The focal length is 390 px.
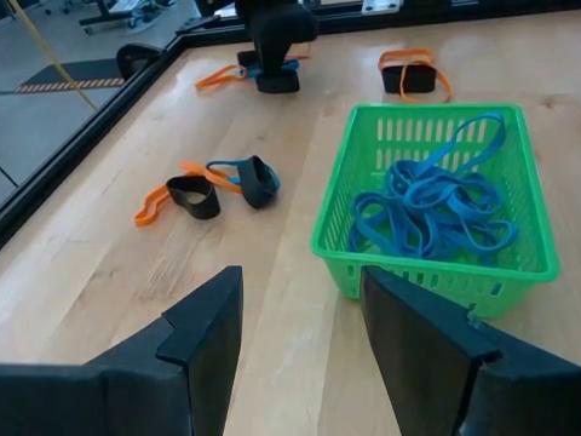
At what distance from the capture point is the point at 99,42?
142.32 inches

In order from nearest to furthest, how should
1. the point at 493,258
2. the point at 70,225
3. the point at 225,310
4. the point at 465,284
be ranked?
the point at 225,310 → the point at 465,284 → the point at 493,258 → the point at 70,225

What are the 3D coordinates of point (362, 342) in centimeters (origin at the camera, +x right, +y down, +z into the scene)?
(4.1, 7.1, 22.5)

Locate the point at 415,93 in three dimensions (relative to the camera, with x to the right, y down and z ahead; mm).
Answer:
(128, -127, 412)

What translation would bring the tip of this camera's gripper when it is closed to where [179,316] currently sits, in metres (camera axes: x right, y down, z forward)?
(-0.024, -0.002, -0.037)

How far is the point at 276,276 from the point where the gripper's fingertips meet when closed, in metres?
0.160

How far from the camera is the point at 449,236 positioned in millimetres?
233

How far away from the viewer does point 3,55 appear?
3986 millimetres

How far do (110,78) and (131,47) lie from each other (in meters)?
2.709

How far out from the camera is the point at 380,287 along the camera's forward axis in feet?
0.308

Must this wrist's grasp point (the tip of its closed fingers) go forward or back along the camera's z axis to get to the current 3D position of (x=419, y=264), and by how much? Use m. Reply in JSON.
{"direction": "forward", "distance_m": 0.080}

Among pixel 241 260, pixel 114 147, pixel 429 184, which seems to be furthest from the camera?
pixel 114 147

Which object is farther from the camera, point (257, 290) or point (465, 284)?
point (257, 290)

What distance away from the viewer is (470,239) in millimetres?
229

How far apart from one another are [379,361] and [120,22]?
4.725 meters

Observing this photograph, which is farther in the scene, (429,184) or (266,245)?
(266,245)

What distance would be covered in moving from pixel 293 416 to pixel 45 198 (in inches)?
12.99

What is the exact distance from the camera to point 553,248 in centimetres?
18.4

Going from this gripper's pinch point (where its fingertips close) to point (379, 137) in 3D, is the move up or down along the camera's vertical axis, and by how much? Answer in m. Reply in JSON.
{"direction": "up", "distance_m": 0.082}

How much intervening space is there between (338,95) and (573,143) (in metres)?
0.220

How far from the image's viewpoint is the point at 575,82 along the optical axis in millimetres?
381

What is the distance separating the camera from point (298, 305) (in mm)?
249

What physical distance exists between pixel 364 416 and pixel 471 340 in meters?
0.152

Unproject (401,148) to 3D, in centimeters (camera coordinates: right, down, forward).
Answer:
(8.5, -5.4, 30.8)

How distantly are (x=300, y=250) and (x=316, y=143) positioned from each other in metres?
0.133

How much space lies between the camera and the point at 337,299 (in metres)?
0.248

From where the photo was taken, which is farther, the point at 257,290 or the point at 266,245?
the point at 266,245
